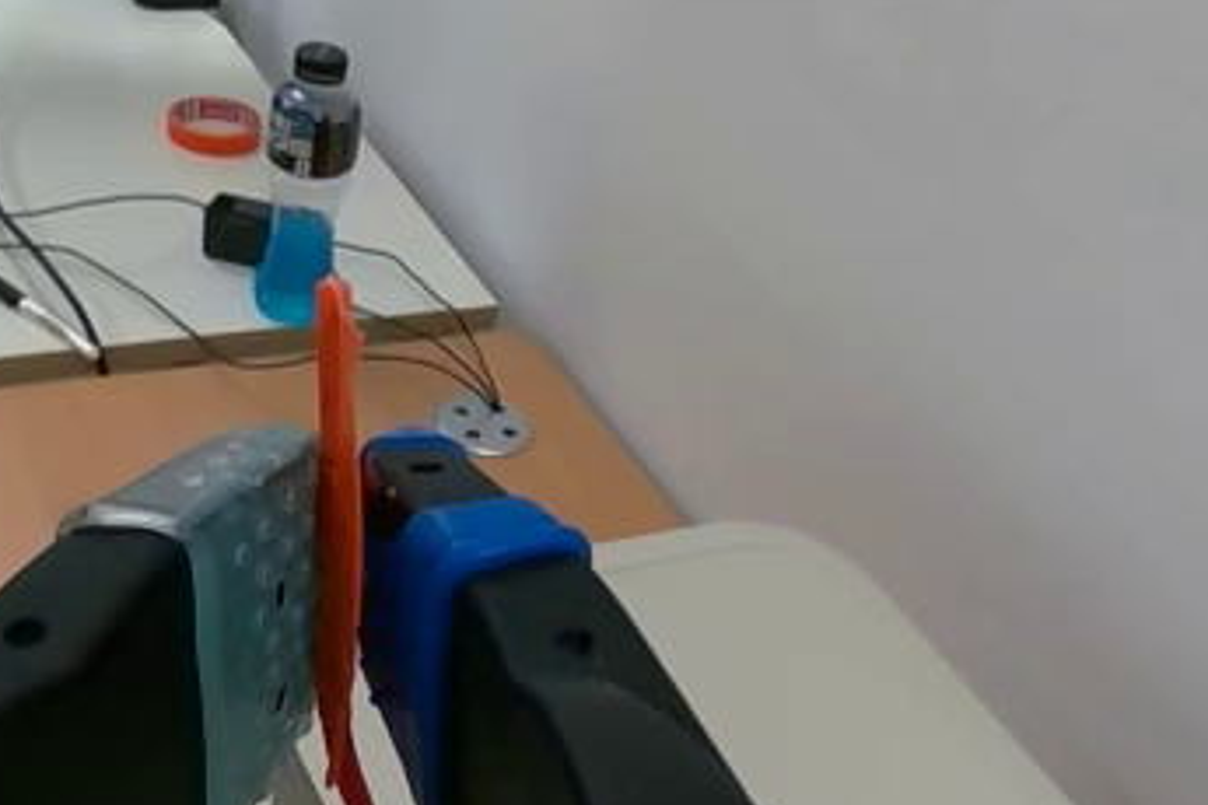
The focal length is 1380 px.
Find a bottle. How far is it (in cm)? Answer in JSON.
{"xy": [316, 110], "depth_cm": 100.7}
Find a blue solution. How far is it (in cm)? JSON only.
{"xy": [306, 232], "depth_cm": 109.1}
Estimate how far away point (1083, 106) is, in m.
0.66
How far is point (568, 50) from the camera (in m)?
1.06
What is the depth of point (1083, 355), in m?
0.69
